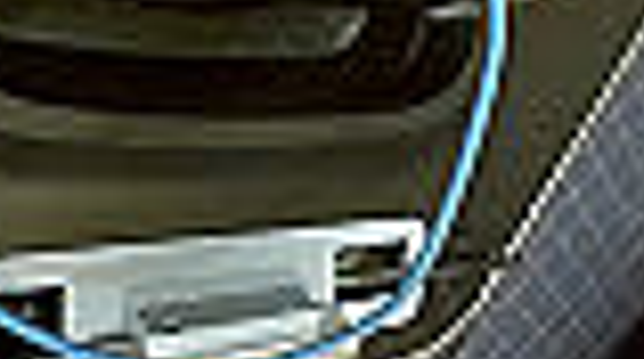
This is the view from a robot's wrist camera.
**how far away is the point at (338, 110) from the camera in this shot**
0.278 metres

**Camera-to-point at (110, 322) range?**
0.269 metres

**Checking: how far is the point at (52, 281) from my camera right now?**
0.254 metres

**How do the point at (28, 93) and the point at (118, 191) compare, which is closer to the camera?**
The point at (28, 93)

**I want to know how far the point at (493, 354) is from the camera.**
0.991 metres

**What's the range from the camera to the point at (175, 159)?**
0.262 metres

